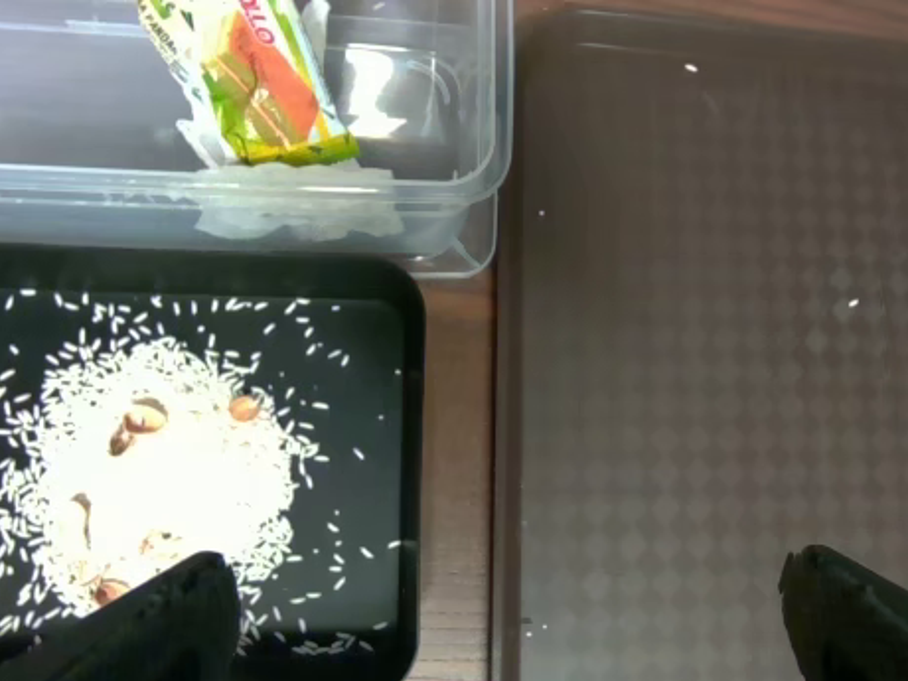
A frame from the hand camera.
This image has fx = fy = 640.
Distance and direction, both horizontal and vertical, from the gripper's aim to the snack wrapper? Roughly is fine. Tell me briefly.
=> Move 11 centimetres to the left and 7 centimetres up.
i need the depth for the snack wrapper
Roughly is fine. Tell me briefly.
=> I'd say 25 centimetres.
